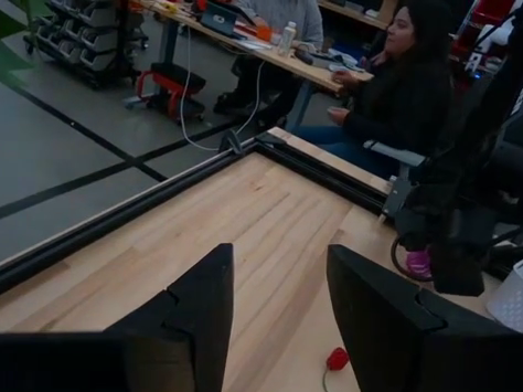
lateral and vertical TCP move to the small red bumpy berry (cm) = right by 9.0; down by 25.8
